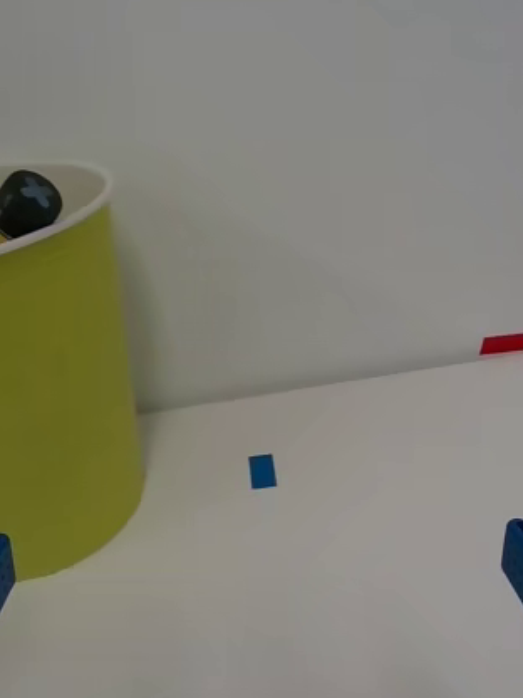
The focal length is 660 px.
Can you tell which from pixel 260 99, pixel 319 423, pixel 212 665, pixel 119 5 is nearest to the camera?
pixel 212 665

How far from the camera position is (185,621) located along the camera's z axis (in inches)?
15.47

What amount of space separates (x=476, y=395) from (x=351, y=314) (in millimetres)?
128

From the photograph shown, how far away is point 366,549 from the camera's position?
0.43 metres

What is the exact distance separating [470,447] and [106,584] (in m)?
0.28

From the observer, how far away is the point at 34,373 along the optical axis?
0.36 meters

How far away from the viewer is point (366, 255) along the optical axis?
0.55 metres

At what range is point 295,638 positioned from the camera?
1.234ft

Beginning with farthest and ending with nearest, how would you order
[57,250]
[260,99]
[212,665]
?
[260,99] → [212,665] → [57,250]

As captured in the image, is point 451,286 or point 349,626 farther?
point 451,286

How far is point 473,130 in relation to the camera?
507mm

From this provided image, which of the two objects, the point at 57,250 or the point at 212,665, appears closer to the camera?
the point at 57,250

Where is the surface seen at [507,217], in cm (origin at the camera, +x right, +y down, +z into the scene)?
(20.5, -11.0, 55.0)

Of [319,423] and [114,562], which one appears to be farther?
[319,423]

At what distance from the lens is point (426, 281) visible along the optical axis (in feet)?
1.86

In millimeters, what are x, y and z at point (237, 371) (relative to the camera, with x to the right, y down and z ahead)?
(-22, 20, 586)

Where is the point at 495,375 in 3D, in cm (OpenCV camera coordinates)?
(20.9, 2.3, 58.7)

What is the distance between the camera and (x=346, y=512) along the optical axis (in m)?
0.46

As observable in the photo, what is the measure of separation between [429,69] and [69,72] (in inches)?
10.03

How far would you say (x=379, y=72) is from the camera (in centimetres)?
47.4

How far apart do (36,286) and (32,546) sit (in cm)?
18.1

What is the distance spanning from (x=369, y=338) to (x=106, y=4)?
13.15 inches

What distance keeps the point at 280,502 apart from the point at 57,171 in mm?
279
